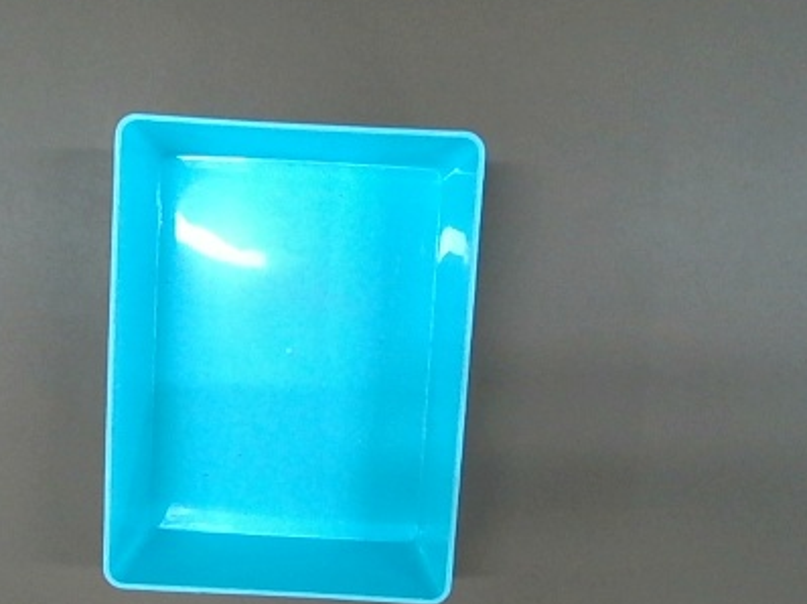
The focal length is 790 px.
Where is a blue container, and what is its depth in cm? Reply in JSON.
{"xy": [295, 262], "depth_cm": 61.8}
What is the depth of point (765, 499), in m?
0.64
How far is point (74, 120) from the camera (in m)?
0.60
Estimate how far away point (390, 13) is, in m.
0.60
